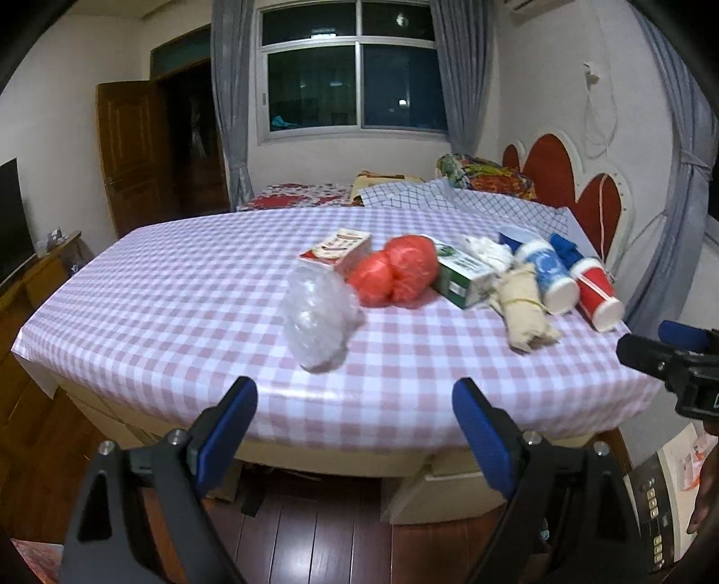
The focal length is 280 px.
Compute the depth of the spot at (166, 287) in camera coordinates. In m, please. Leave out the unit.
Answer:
0.340
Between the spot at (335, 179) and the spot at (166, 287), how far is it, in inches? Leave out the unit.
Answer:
85.0
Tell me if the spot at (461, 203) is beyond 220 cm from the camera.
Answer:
No.
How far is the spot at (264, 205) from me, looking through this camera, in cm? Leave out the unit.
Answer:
157.1
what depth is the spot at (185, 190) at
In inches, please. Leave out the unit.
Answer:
98.8
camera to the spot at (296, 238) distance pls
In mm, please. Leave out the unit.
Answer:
460
